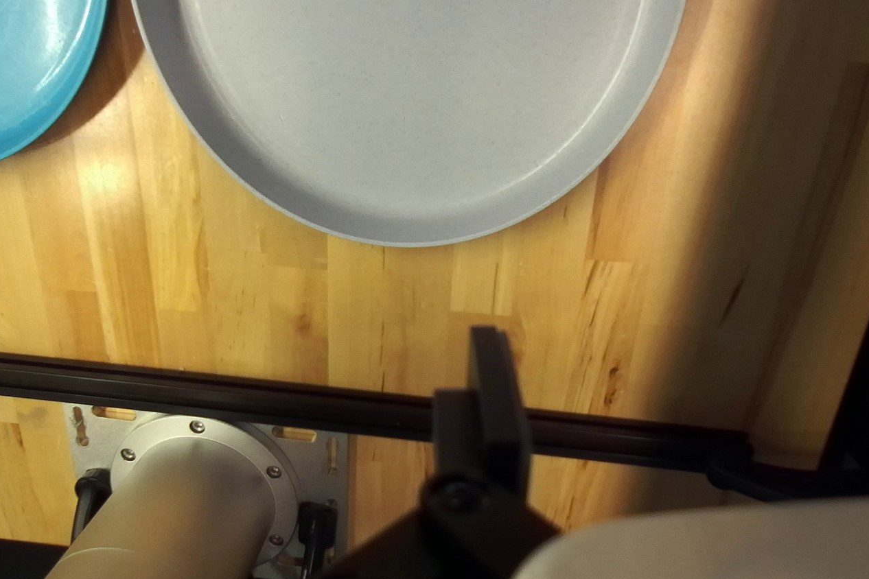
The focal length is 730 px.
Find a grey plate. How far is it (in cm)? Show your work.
Location: (400, 114)
Opposite edges: (190, 123), (631, 123)
Size in pixels = 631 - 190 = 441 px
True size ≈ 21.4 cm
Distance = focal length * true size / size in pixels = 730 * 21.4 / 441 = 35.4 cm
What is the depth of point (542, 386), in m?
0.432
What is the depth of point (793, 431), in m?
0.427
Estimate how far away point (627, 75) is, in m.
0.342
